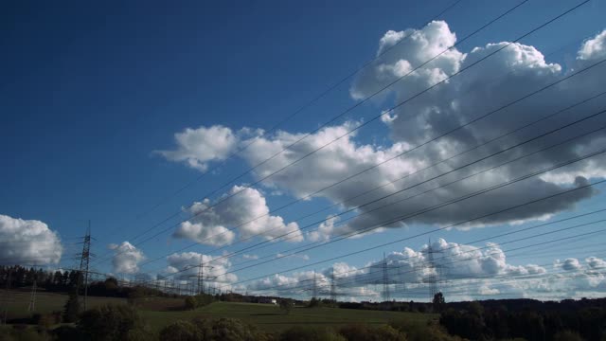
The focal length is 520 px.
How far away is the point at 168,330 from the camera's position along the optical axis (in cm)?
7112

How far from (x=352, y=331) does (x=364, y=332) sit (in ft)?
5.70

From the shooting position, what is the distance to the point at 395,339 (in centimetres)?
6912

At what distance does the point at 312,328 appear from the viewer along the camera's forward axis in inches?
2793

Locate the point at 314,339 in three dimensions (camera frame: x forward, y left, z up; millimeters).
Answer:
(66938, -1517, -21661)

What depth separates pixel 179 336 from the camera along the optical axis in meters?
68.9

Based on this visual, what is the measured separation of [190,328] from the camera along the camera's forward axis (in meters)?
70.2

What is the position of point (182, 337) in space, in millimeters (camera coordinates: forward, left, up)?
(68875, 15920, -22038)

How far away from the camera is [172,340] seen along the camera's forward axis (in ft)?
226

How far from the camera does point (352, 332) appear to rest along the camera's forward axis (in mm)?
73250

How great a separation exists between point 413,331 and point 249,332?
24.0 meters

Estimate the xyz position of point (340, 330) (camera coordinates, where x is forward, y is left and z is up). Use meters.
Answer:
(75.62, -5.42, -23.10)

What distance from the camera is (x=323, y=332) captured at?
67312 mm

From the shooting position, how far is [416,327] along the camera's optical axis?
255ft
